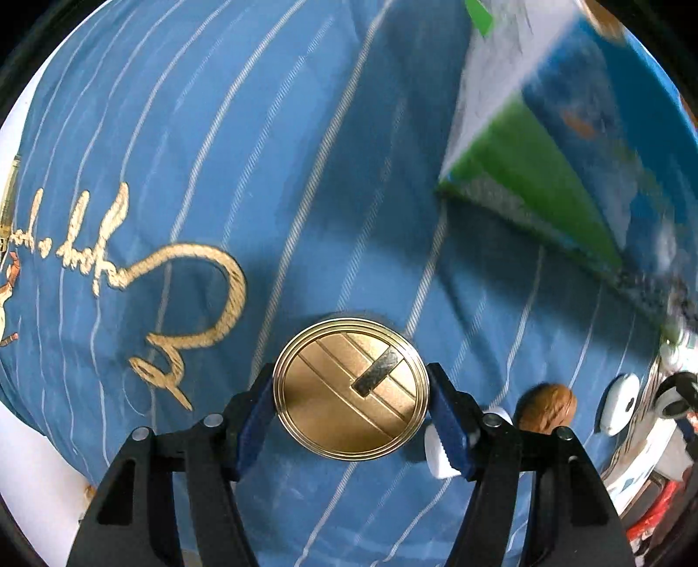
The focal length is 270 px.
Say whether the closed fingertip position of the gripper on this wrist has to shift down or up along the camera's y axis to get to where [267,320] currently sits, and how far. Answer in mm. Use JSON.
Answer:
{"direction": "up", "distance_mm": 23}

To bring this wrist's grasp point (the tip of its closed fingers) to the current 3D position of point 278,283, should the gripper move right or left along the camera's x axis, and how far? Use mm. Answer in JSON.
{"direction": "left", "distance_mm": 30}

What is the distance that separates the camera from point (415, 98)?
0.340ft

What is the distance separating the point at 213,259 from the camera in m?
0.112

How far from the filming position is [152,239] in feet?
0.361

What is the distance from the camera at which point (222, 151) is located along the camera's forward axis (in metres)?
0.106

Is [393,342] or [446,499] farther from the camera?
[446,499]

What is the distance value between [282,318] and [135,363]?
0.336 ft

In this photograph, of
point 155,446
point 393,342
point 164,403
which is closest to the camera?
point 155,446

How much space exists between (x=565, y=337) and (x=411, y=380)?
10.0cm

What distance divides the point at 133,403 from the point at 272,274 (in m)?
0.130

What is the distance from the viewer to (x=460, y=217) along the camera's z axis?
0.358ft

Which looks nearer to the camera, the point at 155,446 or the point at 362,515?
the point at 155,446

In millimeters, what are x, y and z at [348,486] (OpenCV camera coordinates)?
(0, 106, 120)

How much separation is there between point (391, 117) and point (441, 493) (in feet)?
0.687

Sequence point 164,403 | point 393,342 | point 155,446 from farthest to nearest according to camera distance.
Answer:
1. point 164,403
2. point 393,342
3. point 155,446

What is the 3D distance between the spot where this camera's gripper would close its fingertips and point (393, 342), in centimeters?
4.1

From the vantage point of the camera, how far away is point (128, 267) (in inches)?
4.39

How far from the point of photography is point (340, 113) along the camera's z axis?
0.345 feet

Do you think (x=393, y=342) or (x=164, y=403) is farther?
(x=164, y=403)

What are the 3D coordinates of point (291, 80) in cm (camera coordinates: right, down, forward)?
(-2.9, -11.0, 10.3)

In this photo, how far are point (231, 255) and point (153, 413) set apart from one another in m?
0.114

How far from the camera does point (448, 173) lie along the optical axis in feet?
0.322

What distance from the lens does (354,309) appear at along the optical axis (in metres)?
0.113

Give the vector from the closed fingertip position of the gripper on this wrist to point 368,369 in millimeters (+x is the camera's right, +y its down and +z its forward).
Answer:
(8, -7, -34)

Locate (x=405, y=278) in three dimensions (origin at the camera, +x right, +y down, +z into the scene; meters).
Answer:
(0.024, -0.007, 0.112)

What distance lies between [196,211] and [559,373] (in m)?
0.214
